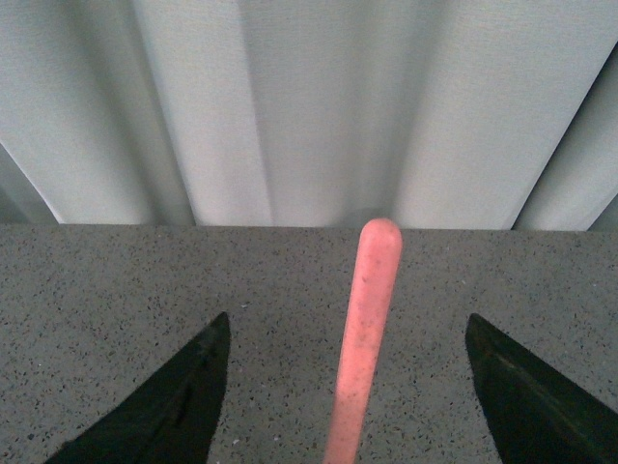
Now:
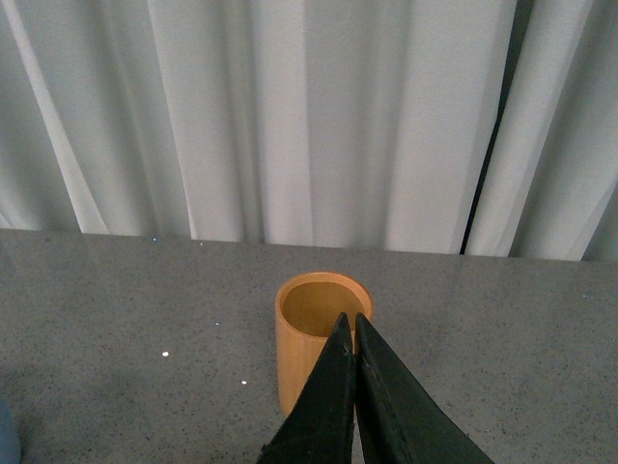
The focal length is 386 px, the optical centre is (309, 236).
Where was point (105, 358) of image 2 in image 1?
out of view
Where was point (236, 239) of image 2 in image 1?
[135, 220]
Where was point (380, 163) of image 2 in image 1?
[398, 79]
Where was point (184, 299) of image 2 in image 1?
[23, 381]
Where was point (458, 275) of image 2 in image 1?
[523, 279]
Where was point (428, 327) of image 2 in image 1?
hidden
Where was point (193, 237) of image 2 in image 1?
[58, 223]
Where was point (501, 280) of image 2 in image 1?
[595, 287]
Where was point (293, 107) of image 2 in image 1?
out of view
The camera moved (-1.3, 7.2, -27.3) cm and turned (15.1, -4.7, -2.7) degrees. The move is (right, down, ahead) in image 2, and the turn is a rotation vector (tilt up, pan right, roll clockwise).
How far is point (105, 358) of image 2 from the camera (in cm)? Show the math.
In image 1: out of view, so can't triangulate
Depth by eye ≈ 43.1 cm
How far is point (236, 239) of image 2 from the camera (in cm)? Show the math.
In image 1: (135, 220)
Lens distortion: small
With the camera's turn undone = (135, 220) rotated by (-15.1, 4.7, 2.7) degrees = (167, 315)
Parallax in y = 315 - 239 = 76 px
Pixels from centre = 315 - 236 = 79 px
Depth = (focal length * move down - pixels from centre * move ahead) / parallax = (386 * 7.2 - 79 * (-27.3)) / 76 = (2779.2 - (-2156.7)) / 76 = 4935.9 / 76 = 64.9 cm
